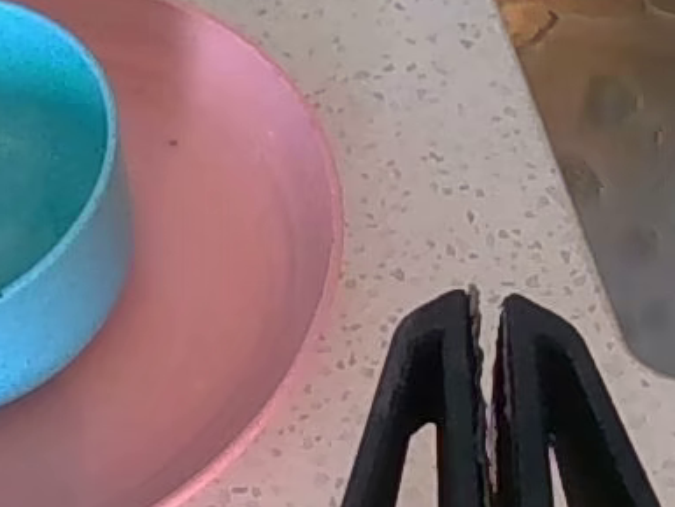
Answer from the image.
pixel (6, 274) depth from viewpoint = 32.5cm
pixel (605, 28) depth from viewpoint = 72.6cm
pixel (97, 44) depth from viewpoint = 36.9cm
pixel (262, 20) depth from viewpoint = 39.8cm
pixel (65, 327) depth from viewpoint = 28.2cm
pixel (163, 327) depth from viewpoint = 31.9cm
